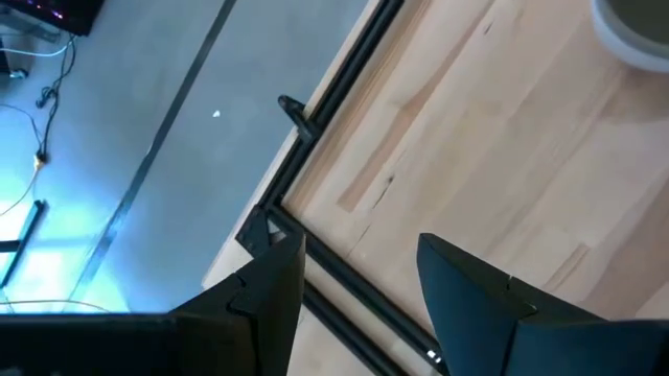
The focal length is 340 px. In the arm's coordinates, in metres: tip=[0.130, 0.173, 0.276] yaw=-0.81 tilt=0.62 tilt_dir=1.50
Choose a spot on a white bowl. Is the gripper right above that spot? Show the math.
White bowl: pixel (640, 51)
Spot straight below the gripper: (463, 230)
Error right in the image ≈ 0.138 m
Error up in the image ≈ 0.135 m
Image right, in the arm's axes = (cos(yaw), sin(yaw)) = (cos(-0.81), sin(-0.81)) = (0.689, -0.724)
Image up, in the arm's axes = (-sin(yaw), cos(yaw)) = (0.724, 0.689)
Move = error right × image right + error up × image up = 0.138 × (0.689, -0.724) + 0.135 × (0.724, 0.689) = (0.193, -0.007) m
Target = tip + move = (0.130, 0.173) + (0.193, -0.007) = (0.323, 0.166) m
Distance to move = √(0.193² + (-0.007)²) = 0.193 m
Lined up (within 0.02 m)? 0.193 ≥ 0.02, so no
